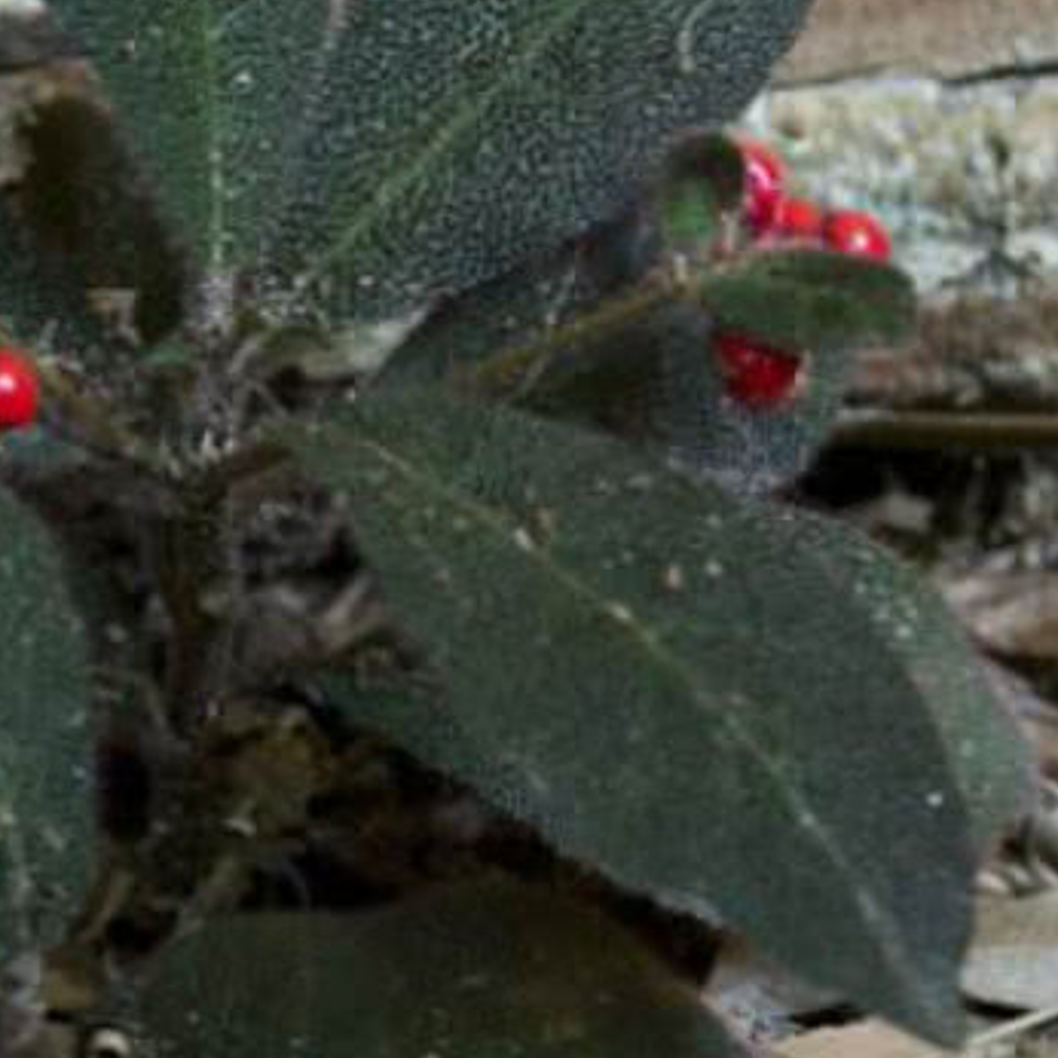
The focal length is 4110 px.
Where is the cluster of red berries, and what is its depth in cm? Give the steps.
Pixel: (784, 230)
Edge pixels: (753, 408), (781, 157)
Size in the image = √((781 − 753)² + (408 − 157)²) = 253 px
Physical size ≈ 2.6 cm
Depth = focal length × physical size / size in the image = 4110 × 2.6 / 253 = 42.2 cm
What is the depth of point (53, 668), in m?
0.38
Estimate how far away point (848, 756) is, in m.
0.36
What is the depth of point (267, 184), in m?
0.41
